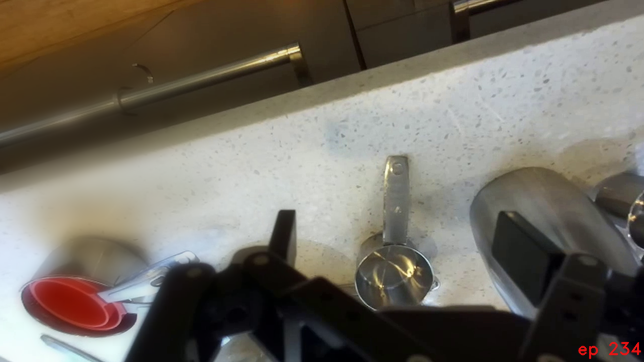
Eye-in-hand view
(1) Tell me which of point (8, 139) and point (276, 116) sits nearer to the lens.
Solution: Weighing point (8, 139) against point (276, 116) for camera distance, the nearer is point (276, 116).
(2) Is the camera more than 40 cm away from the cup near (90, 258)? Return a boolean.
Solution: false
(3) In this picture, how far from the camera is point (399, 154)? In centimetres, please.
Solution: The distance between the camera and point (399, 154) comes out to 26.6 cm.
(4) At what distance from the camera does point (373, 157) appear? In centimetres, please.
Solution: In camera coordinates, point (373, 157) has a depth of 26.8 cm.
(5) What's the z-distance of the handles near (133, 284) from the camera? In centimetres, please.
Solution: Seen from the camera, the handles near (133, 284) lie at a depth of 26.8 cm.
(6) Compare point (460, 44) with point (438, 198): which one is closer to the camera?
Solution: Between point (460, 44) and point (438, 198), the lens is nearest to point (460, 44).
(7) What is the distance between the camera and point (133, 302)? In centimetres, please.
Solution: Point (133, 302) is at a depth of 29.0 cm.
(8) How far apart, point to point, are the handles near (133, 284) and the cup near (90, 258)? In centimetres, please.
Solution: distance from the handles near (133, 284) to the cup near (90, 258) is roughly 5.1 cm
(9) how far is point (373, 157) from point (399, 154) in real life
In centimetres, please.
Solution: From point (399, 154) to point (373, 157) it is 1.9 cm.
